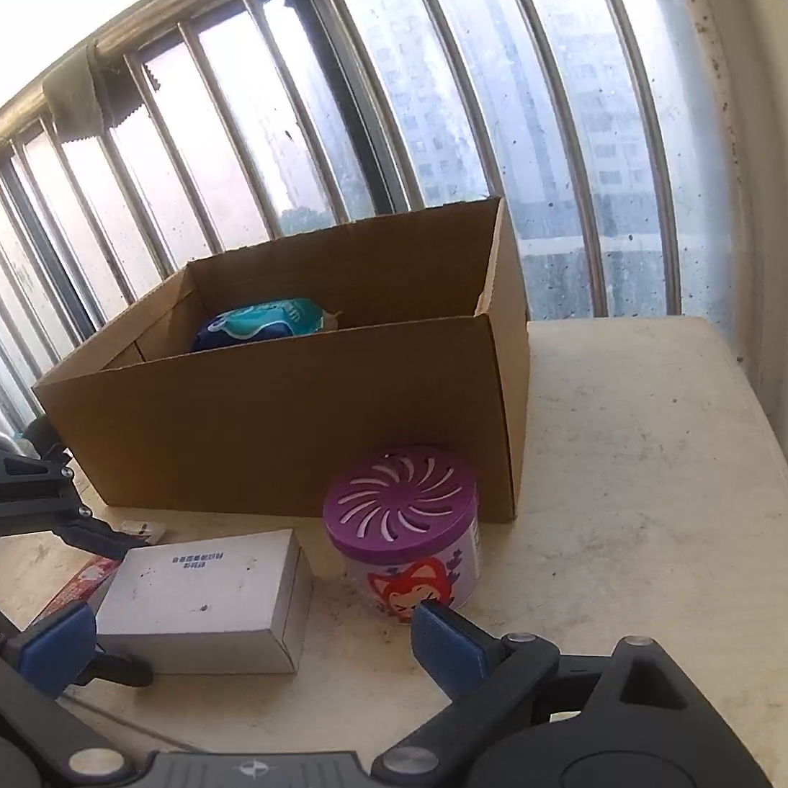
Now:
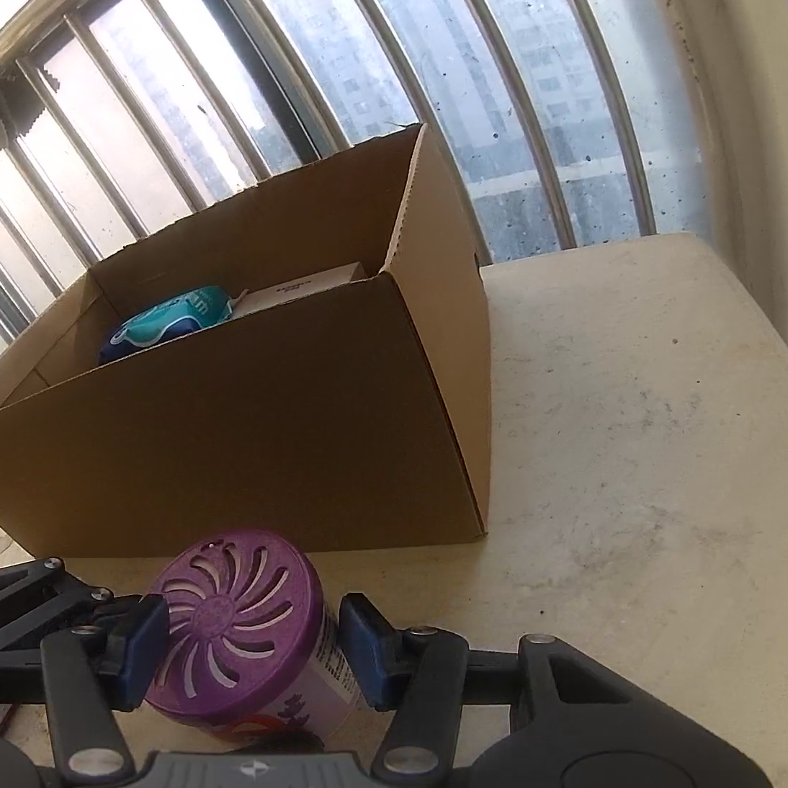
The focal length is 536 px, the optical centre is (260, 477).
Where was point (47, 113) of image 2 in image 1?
[144, 110]
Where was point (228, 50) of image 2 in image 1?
[323, 85]
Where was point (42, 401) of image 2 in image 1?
[187, 363]
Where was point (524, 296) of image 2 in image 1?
[560, 350]
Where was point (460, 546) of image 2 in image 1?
[495, 525]
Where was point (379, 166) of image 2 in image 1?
[463, 227]
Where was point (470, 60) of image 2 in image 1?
[540, 133]
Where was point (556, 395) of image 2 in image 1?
[576, 429]
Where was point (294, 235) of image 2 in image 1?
[378, 269]
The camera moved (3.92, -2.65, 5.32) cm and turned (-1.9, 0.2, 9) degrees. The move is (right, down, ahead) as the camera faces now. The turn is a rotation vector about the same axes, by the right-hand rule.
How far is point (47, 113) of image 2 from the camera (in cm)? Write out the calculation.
Match in image 1: (144, 110)
Lens distortion: too large to triangulate
Depth by eye ≈ 62.0 cm
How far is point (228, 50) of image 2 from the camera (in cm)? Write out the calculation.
Match in image 1: (323, 85)
Lens distortion: too large to triangulate
Depth by eye ≈ 52.8 cm
